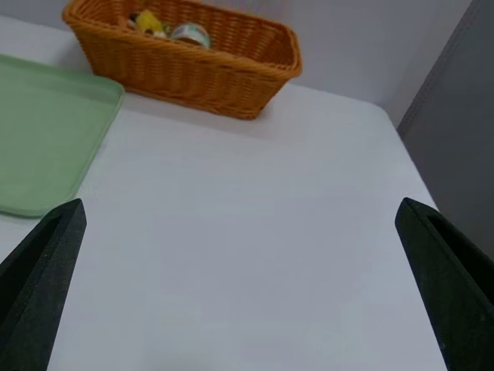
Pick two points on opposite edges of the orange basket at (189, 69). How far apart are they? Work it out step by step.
Real span: about 26.6 cm
Edge pixels: (64, 21), (291, 79)
Span in pixels = sqrt((291 - 64)^2 + (79 - 21)^2) = 234 px
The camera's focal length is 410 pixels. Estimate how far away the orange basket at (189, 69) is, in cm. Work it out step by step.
Distance from the camera = focal length * real span / span in pixels = 410 * 26.6 / 234 = 46.6 cm
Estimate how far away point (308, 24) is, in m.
0.617
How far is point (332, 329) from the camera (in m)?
0.324
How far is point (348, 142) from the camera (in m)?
0.566
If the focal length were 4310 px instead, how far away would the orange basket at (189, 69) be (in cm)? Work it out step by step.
Distance from the camera = focal length * real span / span in pixels = 4310 * 26.6 / 234 = 489.9 cm
